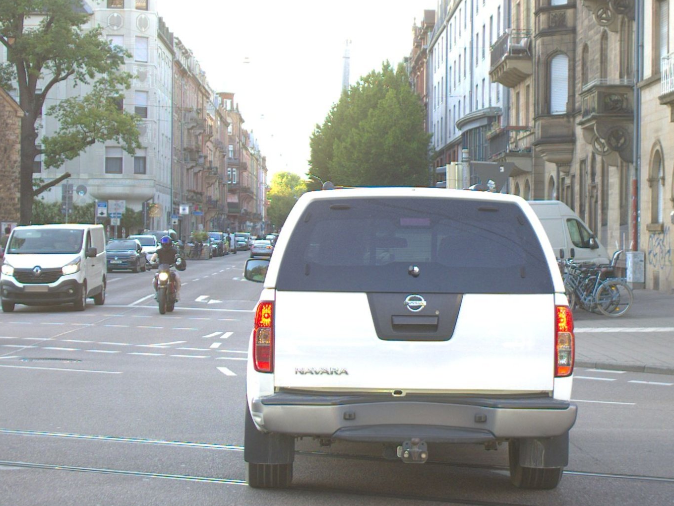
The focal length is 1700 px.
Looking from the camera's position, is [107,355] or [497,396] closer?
[497,396]

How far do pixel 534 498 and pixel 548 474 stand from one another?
1.23 feet

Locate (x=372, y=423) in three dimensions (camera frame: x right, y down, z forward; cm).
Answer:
(18, 87, 873)

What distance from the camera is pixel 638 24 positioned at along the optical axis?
47.9 metres

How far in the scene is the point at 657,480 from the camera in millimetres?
11020

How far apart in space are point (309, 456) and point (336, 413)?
114cm

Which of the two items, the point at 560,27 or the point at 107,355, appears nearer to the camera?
the point at 107,355

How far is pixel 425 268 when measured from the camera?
352 inches

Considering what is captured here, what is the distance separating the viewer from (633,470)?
11510mm

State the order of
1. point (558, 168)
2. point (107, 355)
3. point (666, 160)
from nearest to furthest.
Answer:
point (107, 355) < point (666, 160) < point (558, 168)

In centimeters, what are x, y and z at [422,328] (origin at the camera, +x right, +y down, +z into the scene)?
(44, 39, 877)

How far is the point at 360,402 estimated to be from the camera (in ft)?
28.8

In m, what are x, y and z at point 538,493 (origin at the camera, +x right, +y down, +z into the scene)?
(1.13, 1.34, 9.52)

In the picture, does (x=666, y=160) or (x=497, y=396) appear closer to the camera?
(x=497, y=396)

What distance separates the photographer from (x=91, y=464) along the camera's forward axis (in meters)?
11.4

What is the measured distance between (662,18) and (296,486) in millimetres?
36600

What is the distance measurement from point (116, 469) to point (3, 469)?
2.41 feet

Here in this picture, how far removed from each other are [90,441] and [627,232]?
3751cm

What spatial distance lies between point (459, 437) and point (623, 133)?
3790 cm

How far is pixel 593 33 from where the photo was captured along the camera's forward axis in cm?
5542

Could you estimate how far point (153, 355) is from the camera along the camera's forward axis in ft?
77.1

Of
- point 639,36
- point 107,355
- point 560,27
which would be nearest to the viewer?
point 107,355

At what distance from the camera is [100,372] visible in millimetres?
20047
